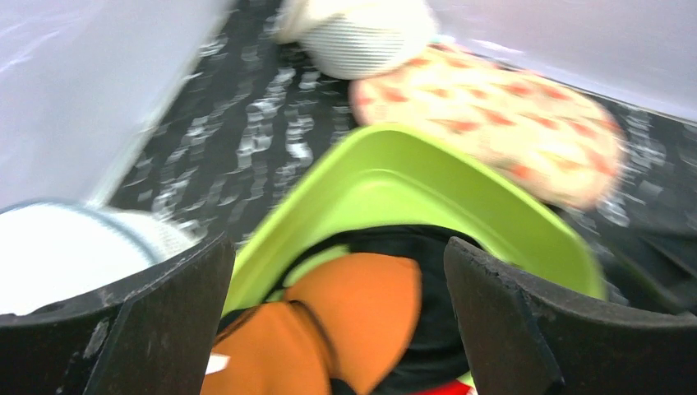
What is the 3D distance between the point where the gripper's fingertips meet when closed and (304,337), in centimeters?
19.0

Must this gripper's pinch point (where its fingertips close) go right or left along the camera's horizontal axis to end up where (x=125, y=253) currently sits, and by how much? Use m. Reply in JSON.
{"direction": "left", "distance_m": 0.144}

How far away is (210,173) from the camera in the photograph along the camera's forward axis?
1.349 ft

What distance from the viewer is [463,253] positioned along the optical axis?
0.125 metres

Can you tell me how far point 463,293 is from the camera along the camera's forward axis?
4.92 inches

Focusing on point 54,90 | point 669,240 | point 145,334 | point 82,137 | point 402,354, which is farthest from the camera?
point 669,240

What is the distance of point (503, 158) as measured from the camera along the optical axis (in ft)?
1.251

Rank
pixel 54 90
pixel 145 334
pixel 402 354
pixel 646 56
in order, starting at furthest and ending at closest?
pixel 646 56, pixel 54 90, pixel 402 354, pixel 145 334

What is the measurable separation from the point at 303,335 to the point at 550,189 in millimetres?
293

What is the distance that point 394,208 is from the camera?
0.404 meters

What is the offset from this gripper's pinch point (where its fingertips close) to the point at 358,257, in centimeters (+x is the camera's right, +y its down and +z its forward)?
(1.8, 3.7, 20.0)

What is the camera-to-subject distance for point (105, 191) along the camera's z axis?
0.397 meters

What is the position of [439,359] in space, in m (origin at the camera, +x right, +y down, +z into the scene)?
(0.081, 0.132, 0.295)

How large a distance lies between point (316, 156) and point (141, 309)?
1.158 feet

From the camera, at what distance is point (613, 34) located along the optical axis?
17.59 inches

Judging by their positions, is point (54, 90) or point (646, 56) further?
point (646, 56)

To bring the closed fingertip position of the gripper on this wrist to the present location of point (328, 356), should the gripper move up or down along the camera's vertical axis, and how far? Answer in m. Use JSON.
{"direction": "down", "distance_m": 0.113}

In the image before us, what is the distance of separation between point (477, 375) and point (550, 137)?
0.350m

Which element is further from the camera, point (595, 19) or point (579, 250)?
point (595, 19)

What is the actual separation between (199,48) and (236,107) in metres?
0.113

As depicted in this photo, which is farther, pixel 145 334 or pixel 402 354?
pixel 402 354

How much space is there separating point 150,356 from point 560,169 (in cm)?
40.4

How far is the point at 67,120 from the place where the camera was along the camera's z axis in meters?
0.355

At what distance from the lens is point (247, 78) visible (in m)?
0.466

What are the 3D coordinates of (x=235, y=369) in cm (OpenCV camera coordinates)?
(-8.9, 14.0, 29.5)

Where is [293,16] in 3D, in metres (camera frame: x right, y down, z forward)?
(-0.054, -0.205, 0.393)

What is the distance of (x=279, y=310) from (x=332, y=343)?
5.8 centimetres
